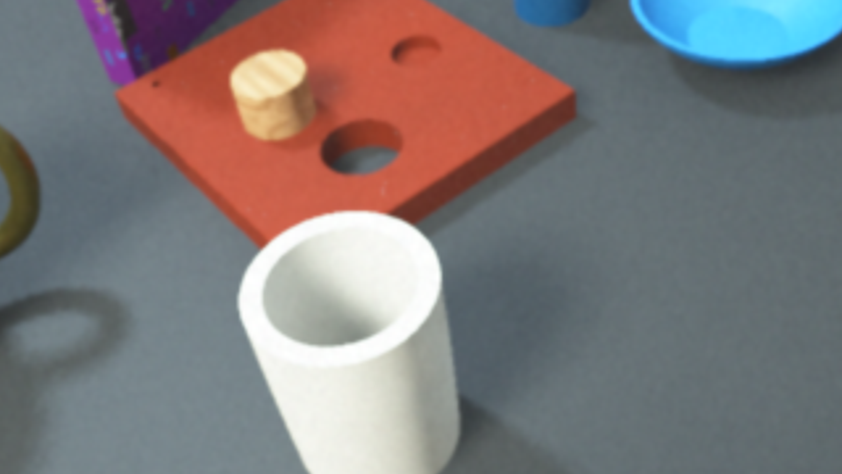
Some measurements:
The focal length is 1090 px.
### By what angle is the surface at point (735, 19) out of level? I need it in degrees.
1

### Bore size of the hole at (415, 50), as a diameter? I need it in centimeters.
2.0

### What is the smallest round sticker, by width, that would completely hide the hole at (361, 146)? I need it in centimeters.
3.0

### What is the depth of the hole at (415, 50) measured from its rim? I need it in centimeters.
0.6

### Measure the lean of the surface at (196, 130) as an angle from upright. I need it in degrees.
90

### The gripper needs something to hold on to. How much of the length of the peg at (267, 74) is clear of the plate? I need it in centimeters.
1.9

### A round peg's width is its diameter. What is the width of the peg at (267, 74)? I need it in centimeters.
2.7

